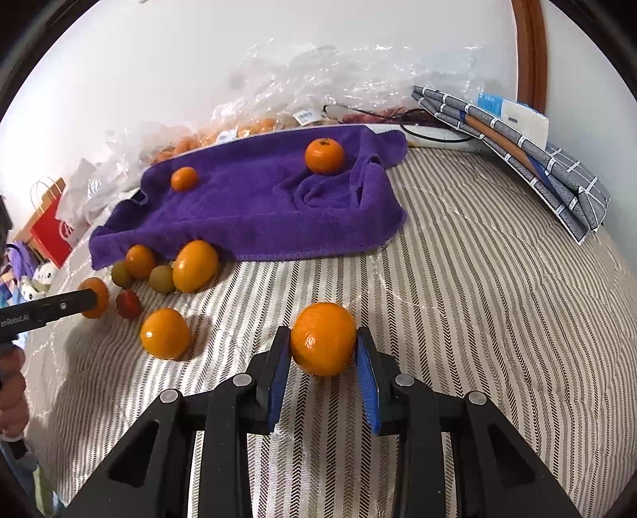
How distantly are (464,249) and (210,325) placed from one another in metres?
0.192

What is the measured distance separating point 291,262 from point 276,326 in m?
0.052

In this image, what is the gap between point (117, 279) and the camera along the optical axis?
0.179 m

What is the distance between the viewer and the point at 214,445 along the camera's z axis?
0.153 ft

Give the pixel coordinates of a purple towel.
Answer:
(259, 211)

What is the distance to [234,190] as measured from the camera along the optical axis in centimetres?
26.3

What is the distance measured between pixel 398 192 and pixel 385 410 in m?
0.206

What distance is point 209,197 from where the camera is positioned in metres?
0.263

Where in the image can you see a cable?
[431,138]

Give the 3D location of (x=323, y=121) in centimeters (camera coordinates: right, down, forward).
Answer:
(0.1, -23.8, 33.9)

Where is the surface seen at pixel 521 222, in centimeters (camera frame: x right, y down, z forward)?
(19.2, -4.7, 17.6)

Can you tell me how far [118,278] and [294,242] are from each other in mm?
184

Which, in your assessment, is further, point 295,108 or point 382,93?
point 295,108

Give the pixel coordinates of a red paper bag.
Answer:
(52, 231)

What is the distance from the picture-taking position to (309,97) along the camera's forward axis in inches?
13.52

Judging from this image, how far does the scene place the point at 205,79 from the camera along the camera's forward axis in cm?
36.3

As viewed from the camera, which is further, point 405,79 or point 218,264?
point 405,79

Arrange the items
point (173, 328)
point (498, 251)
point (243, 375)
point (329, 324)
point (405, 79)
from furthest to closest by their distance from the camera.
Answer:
point (405, 79) > point (498, 251) > point (173, 328) > point (329, 324) > point (243, 375)

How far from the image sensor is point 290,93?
0.364 m

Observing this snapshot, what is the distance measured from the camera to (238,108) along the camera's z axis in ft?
1.282

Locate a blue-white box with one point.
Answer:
(529, 123)
